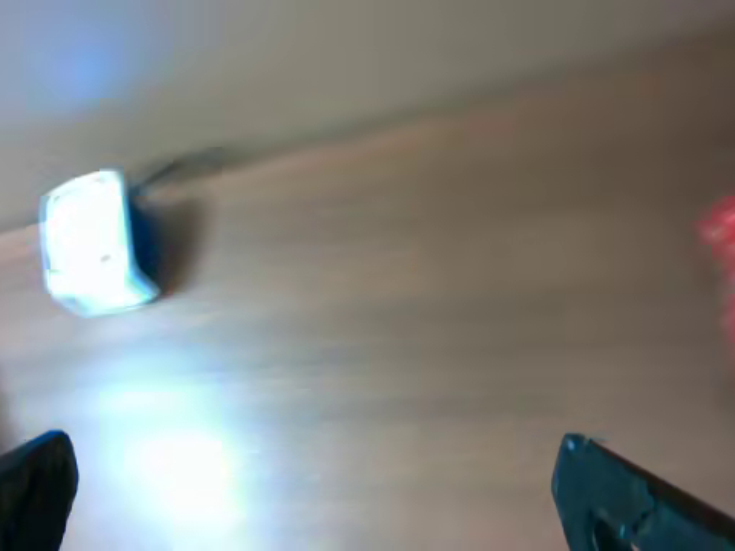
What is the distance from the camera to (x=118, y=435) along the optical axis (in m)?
0.458

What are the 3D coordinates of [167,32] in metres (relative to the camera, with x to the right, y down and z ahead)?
(-0.166, -0.202, 0.395)

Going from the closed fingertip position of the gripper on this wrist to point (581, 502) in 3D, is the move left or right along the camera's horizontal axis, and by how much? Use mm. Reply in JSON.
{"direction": "right", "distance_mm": 47}

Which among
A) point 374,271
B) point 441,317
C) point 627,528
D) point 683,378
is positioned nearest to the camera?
point 627,528

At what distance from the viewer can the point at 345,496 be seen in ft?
1.254

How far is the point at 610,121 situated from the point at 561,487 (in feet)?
1.342

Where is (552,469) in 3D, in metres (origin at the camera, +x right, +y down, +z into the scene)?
(0.125, 0.132, 0.353)

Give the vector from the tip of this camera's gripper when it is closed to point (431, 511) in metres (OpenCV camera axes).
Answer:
(0.055, 0.136, 0.269)

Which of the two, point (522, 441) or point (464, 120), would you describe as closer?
point (522, 441)

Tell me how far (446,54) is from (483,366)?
270mm

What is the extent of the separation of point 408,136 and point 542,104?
12.1 cm

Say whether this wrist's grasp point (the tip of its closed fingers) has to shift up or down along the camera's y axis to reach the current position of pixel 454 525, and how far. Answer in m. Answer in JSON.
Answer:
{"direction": "down", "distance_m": 0.141}

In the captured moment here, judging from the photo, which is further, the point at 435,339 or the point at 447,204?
the point at 447,204

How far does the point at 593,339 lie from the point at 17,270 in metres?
0.644

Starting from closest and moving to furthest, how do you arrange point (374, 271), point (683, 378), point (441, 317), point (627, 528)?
point (627, 528), point (683, 378), point (441, 317), point (374, 271)

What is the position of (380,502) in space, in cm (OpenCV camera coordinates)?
(0.9, 17.0, 37.4)

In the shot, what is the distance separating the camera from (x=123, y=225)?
0.458 metres

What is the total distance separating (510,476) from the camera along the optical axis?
358mm

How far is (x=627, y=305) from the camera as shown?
1.240 feet

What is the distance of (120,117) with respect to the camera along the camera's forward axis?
473mm

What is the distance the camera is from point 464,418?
0.380 m

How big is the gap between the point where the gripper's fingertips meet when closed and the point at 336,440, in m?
0.321

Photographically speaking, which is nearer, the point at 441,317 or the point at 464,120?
the point at 441,317

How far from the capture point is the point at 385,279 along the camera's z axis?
0.439 metres

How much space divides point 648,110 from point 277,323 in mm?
359

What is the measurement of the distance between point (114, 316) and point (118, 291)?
0.051 meters

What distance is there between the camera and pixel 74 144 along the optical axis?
500 mm
